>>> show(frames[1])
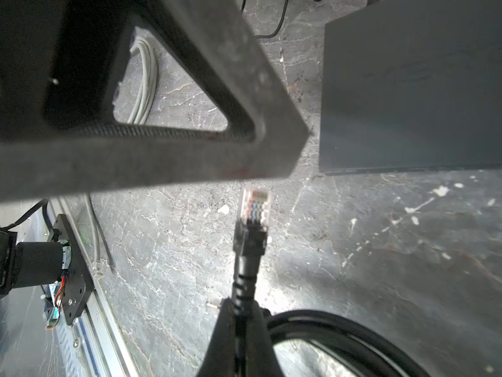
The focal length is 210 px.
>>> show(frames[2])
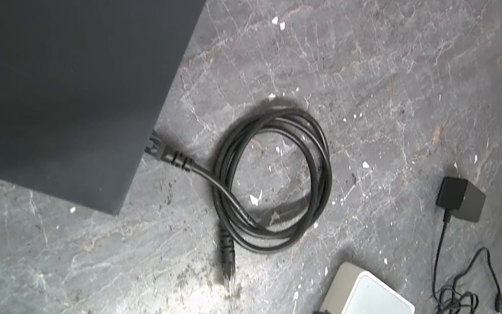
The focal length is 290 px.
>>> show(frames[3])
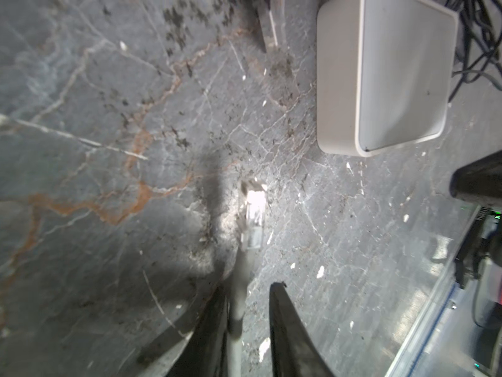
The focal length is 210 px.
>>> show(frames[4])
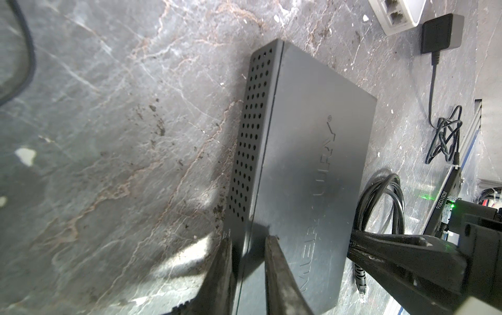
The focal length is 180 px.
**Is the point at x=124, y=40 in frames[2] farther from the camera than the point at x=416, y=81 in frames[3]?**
yes

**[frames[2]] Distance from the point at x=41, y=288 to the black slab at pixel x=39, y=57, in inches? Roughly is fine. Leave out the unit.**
5

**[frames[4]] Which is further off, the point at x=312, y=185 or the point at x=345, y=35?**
point at x=345, y=35

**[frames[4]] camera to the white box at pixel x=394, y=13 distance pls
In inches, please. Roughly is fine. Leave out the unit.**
6

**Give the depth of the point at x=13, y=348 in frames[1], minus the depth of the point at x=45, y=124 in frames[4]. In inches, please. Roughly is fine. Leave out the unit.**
14

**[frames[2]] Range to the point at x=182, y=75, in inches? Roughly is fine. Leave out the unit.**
8

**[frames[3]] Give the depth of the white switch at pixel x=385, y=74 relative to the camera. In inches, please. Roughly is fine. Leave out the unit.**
4

